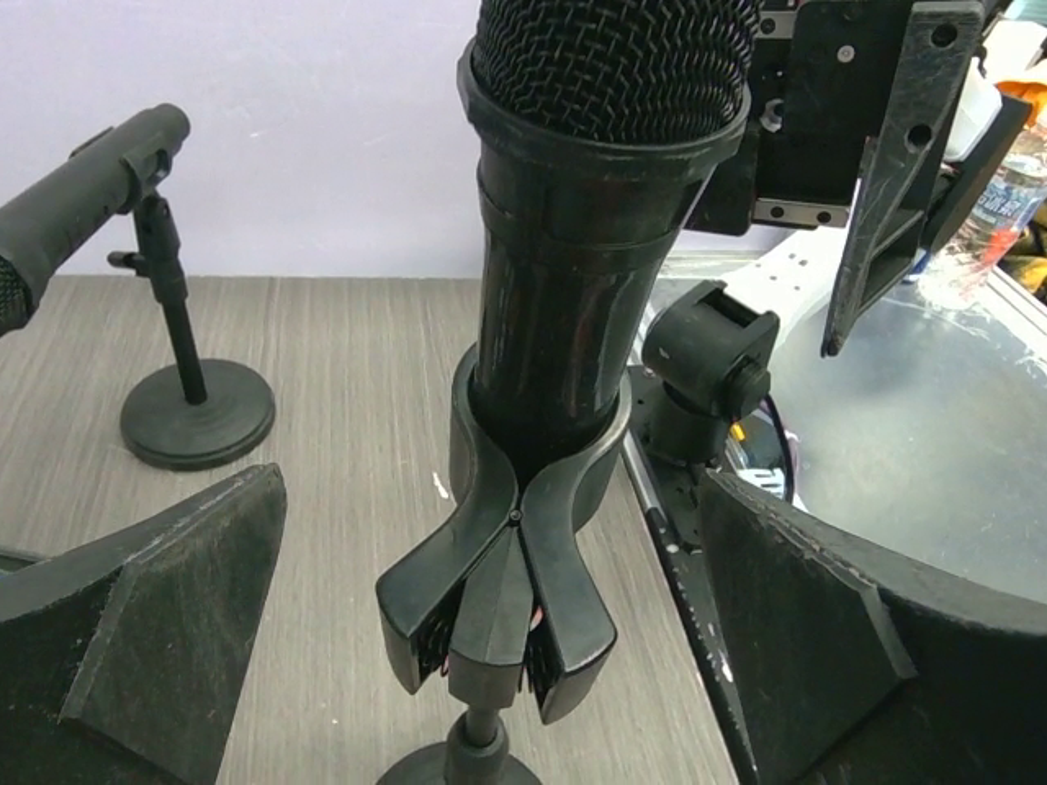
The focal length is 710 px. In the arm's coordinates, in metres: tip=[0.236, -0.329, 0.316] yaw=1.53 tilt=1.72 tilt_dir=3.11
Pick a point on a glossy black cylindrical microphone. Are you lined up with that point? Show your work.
Glossy black cylindrical microphone: at (599, 80)
Going straight down, the gripper lands at: (482, 520)
Offset right in the picture ≈ 0.013 m
Offset up in the picture ≈ 0.012 m
Picture right, in the arm's axes = (cos(yaw), sin(yaw)) = (cos(1.53), sin(1.53)) = (0.041, 0.999)
Picture up, in the arm's axes = (-sin(yaw), cos(yaw)) = (-0.999, 0.041)
Move = offset right × picture right + offset up × picture up = 0.013 × (0.041, 0.999) + 0.012 × (-0.999, 0.041) = (-0.011, 0.013) m
New position = tip + move = (0.236, -0.329) + (-0.011, 0.013) = (0.225, -0.316) m
Distance to move = √((-0.011)² + 0.013²) = 0.017 m
Lined up (within 0.02 m)? 0.017 < 0.02, so yes
